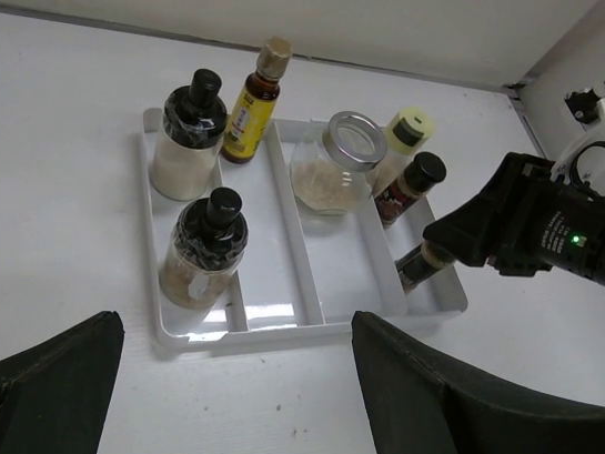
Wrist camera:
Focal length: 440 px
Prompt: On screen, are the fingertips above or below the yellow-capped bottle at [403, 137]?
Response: In the image, the fingertips are below the yellow-capped bottle at [403, 137].

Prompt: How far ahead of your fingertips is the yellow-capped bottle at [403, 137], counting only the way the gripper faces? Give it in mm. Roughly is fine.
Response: 343 mm along the approach axis.

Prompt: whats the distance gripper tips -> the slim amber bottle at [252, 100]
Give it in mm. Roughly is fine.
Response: 348 mm.

